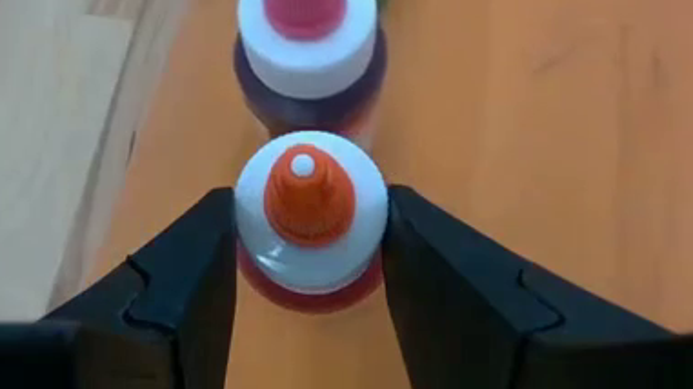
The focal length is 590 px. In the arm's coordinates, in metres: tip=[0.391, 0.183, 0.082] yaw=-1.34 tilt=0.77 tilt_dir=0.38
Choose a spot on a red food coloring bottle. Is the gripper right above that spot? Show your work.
Red food coloring bottle: pixel (301, 204)
Going straight down, the gripper lands at: (314, 217)
Offset right in the image ≈ -0.002 m
Offset up in the image ≈ -0.003 m
Image right, in the arm's axes = (cos(yaw), sin(yaw)) = (cos(-1.34), sin(-1.34)) = (0.229, -0.973)
Image up, in the arm's axes = (-sin(yaw), cos(yaw)) = (0.973, 0.229)
Move = offset right × image right + offset up × image up = -0.002 × (0.229, -0.973) + (-0.003) × (0.973, 0.229) = (-0.003, 0.001) m
Goal = tip + move = (0.391, 0.183) + (-0.003, 0.001) = (0.388, 0.184) m
Length of the move = √((-0.003)² + 0.001²) = 0.003 m
Lined up (within 0.02 m)? 0.003 < 0.02, so yes
